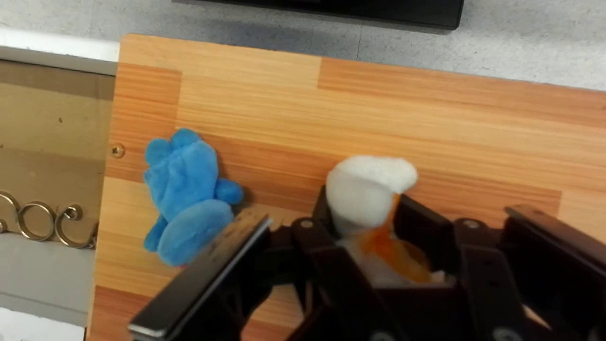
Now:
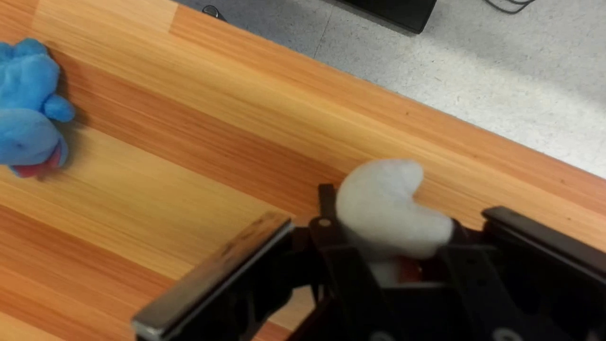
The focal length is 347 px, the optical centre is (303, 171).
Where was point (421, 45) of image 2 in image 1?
[459, 39]
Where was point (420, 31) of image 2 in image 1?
[456, 26]
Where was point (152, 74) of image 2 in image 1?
[306, 134]
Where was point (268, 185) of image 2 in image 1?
hidden
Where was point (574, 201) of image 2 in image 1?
out of view
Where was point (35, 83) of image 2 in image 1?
[207, 171]
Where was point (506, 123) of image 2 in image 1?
hidden
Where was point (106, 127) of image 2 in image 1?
[269, 199]
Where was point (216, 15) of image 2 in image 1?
hidden
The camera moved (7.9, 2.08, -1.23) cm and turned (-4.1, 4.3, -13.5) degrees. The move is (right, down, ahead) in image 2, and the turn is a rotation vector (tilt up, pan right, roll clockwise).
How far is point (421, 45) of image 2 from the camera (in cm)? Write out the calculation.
In image 1: (459, 39)
Lens distortion: small
With the camera's turn undone = (459, 39) rotated by (4.1, -4.3, 13.5) degrees = (461, 52)
Parallax in x = 461 - 421 = 40 px
Pixels from centre = 461 - 303 = 158 px
Depth = (focal length * move right - pixels from centre * move ahead) / parallax = (347 * 7.9 - 158 * (-1.23)) / 40 = (2741.3 - (-194.34)) / 40 = 2935.64 / 40 = 73.4 cm
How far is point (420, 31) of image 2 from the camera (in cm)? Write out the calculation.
In image 1: (456, 26)
Lens distortion: small
With the camera's turn undone = (456, 26) rotated by (4.1, -4.3, 13.5) degrees = (462, 39)
Parallax in x = 462 - 420 = 42 px
Pixels from centre = 462 - 303 = 159 px
Depth = (focal length * move right - pixels from centre * move ahead) / parallax = (347 * 7.9 - 159 * (-1.23)) / 42 = (2741.3 - (-195.57)) / 42 = 2936.87 / 42 = 69.9 cm
